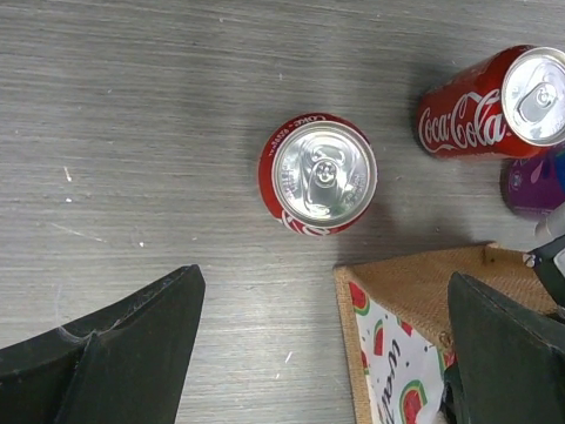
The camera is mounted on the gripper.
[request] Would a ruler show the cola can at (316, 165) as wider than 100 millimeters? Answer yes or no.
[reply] No.
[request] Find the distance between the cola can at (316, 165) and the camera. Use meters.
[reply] Approximately 0.230 meters.
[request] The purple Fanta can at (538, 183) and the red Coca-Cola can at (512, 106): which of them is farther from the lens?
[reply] The purple Fanta can.
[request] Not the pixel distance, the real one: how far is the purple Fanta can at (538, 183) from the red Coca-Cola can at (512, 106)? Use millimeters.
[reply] Approximately 103 millimeters.
